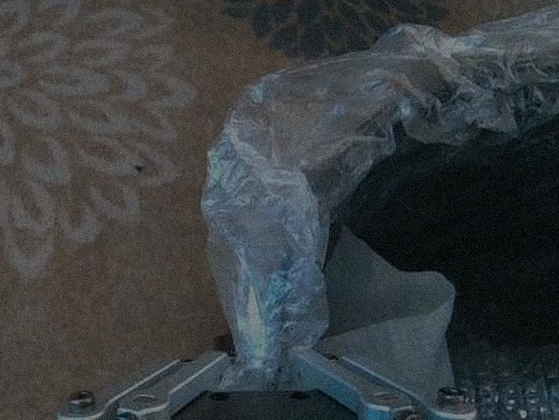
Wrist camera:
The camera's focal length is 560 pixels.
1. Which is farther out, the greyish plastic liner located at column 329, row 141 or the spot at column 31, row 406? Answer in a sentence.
Comparing the greyish plastic liner located at column 329, row 141 with the spot at column 31, row 406, the object at greater depth is the spot at column 31, row 406.
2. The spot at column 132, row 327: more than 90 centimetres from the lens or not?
Nope
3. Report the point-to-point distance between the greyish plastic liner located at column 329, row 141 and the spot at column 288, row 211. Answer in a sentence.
The greyish plastic liner located at column 329, row 141 and the spot at column 288, row 211 are 2.5 centimetres apart.
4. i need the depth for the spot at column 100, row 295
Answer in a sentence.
From the lens, the spot at column 100, row 295 is about 45.4 centimetres away.
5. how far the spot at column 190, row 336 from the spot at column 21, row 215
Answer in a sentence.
The distance of the spot at column 190, row 336 from the spot at column 21, row 215 is about 18.0 centimetres.
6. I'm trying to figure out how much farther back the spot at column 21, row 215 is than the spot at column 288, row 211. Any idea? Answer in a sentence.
The depth of the spot at column 21, row 215 exceeds that of the spot at column 288, row 211 by 29.2 centimetres.
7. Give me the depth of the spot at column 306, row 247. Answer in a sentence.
The range from the camera to the spot at column 306, row 247 is 16.6 centimetres.
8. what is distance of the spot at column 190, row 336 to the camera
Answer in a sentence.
From the lens, the spot at column 190, row 336 is about 46.8 centimetres away.
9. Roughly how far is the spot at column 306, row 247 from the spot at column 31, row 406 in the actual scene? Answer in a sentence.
In the real scene, the spot at column 306, row 247 and the spot at column 31, row 406 are separated by 33.5 centimetres, point to point.
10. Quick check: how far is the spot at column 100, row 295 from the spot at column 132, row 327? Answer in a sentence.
The Euclidean distance from the spot at column 100, row 295 to the spot at column 132, row 327 measures 3.9 centimetres.
